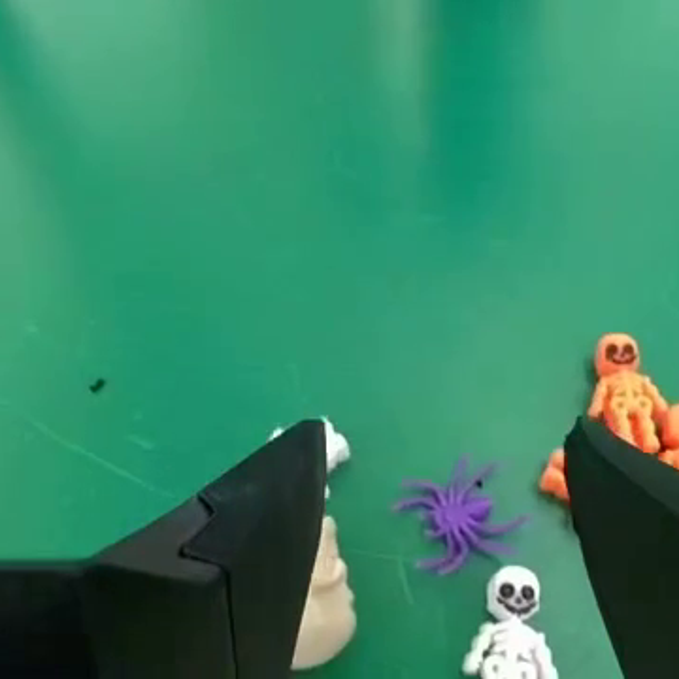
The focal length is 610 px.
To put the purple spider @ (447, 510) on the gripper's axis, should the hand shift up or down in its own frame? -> down
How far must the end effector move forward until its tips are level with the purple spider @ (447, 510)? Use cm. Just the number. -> 4.6
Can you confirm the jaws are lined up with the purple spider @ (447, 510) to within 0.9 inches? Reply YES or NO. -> NO.
